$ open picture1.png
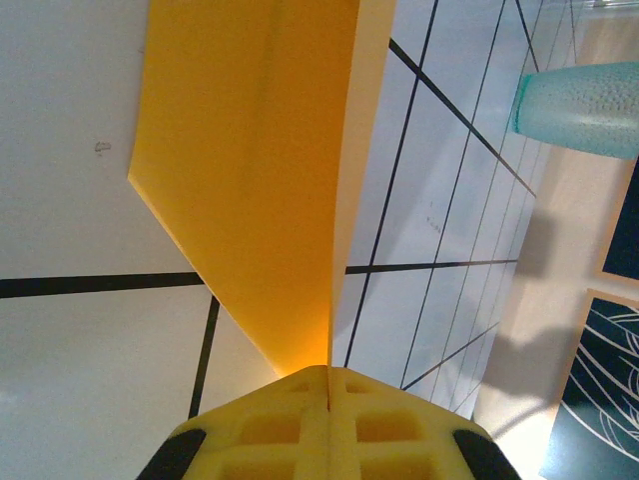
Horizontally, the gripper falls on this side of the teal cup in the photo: left
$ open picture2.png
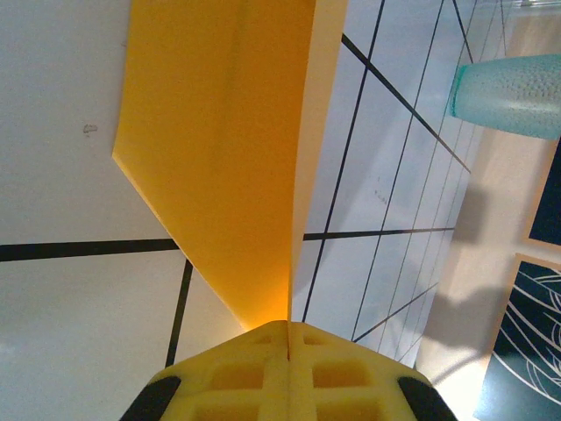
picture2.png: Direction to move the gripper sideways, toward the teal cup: right.
